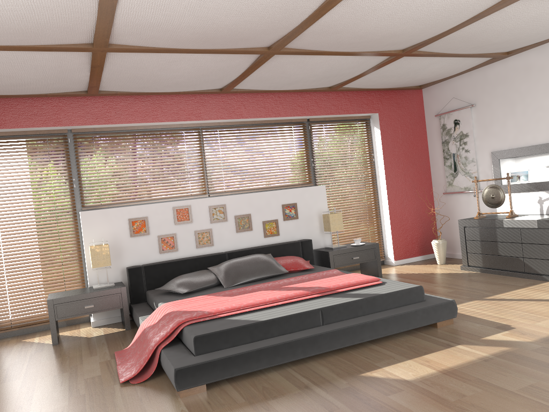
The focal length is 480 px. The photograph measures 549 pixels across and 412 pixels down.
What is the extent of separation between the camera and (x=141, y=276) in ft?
16.2

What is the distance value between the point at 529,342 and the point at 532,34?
2777 millimetres

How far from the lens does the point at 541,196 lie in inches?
208

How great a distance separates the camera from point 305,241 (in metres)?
5.70

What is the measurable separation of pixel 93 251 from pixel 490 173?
184 inches

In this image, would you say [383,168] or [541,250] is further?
[383,168]

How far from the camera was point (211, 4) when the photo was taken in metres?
2.88

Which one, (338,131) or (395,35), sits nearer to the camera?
(395,35)

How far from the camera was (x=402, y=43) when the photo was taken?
4.22m

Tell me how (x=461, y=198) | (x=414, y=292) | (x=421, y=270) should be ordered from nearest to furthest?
1. (x=414, y=292)
2. (x=421, y=270)
3. (x=461, y=198)

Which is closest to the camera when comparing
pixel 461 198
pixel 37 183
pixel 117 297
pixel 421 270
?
pixel 117 297

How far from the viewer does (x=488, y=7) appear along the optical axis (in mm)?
3622

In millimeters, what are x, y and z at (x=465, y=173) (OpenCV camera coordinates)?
(2498, -431, 6214)

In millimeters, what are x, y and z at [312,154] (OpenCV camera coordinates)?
(509, -687, 6317)

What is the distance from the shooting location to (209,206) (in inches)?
214

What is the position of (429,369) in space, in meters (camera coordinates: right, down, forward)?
(0.93, 0.98, 2.84)

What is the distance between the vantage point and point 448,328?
3.58 metres

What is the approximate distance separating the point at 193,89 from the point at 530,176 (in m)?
4.05

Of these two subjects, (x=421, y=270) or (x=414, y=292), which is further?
(x=421, y=270)

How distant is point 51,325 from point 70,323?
781 millimetres

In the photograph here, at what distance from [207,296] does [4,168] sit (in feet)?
8.69

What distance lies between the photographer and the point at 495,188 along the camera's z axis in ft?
17.8

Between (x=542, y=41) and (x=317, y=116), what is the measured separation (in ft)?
8.57
